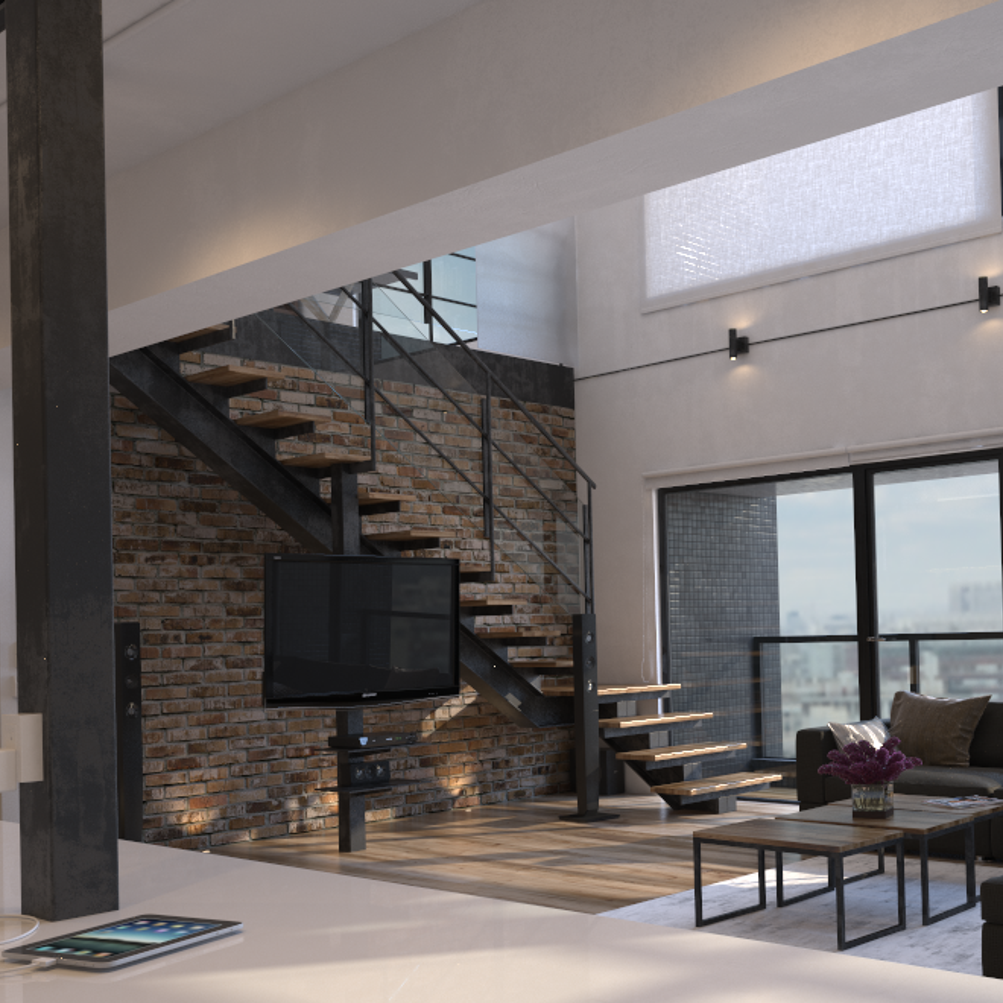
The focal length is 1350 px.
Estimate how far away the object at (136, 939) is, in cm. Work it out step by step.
Opposite edges: (5, 957), (240, 924)
Real span ≈ 30.8 cm
Apparent span = √((240 − 5)² + (957 − 924)²) = 237 px
Distance from the camera = focal length × real span ÷ apparent span = 1350 × 30.8 ÷ 237 = 175.4 cm
